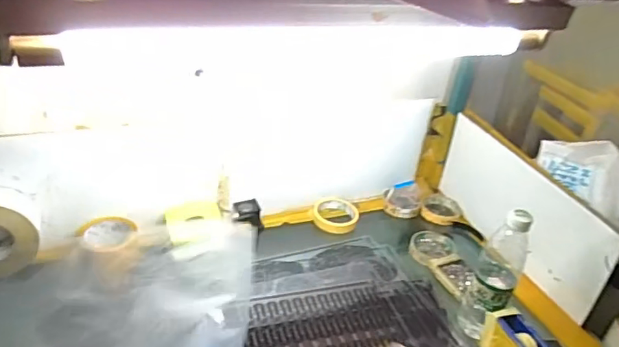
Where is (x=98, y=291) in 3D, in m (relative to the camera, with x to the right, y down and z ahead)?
(-0.327, 0.182, 0.786)

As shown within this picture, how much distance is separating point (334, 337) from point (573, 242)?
0.44 meters

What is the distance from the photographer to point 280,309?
2.759 feet

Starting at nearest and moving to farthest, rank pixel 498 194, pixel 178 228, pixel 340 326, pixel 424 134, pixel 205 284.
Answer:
pixel 205 284 < pixel 340 326 < pixel 178 228 < pixel 498 194 < pixel 424 134

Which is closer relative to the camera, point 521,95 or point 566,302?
point 566,302

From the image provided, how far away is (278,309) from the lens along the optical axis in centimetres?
84.0

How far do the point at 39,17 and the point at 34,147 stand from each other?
0.48 m

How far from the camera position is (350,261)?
964 millimetres

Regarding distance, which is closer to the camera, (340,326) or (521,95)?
(340,326)

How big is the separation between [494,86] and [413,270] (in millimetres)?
531

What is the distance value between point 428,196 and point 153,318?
2.370 ft

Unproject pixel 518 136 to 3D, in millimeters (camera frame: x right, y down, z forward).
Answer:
(493, -87, 1228)

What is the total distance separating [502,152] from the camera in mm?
998

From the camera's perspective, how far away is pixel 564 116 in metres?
1.08

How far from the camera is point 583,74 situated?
103.3 centimetres

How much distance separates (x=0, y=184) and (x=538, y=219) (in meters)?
0.92

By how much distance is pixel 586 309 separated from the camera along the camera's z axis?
34.78 inches

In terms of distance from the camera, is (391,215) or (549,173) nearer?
(549,173)

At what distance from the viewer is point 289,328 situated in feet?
2.67

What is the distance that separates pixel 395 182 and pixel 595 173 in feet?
1.34

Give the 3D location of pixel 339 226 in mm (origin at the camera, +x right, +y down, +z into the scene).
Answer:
(64, 111, 1080)

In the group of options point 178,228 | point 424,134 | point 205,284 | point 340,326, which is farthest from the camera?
point 424,134

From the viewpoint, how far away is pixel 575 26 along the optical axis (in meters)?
1.04
